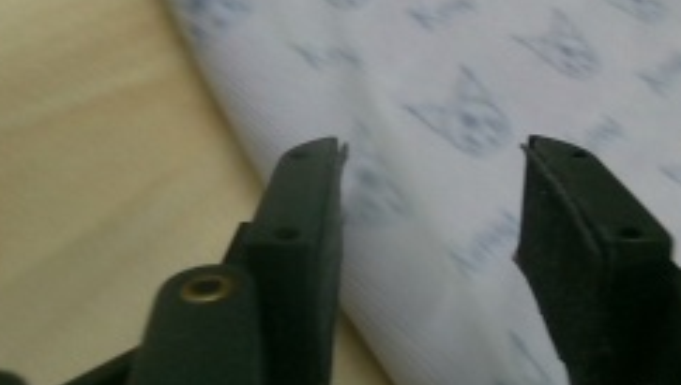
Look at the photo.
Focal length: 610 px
> Out of the spot at pixel (524, 335) and the spot at pixel (161, 293), which one is the farther away?
The spot at pixel (524, 335).
> What's the distance to the spot at pixel (178, 276) from the camera position?
0.074 metres.
> Is the spot at pixel (46, 130) nearer to the camera than the spot at pixel (620, 304), or the other way round?
The spot at pixel (620, 304).
> How far is the spot at pixel (85, 355) to the spot at pixel (161, 293)?
0.071 metres.
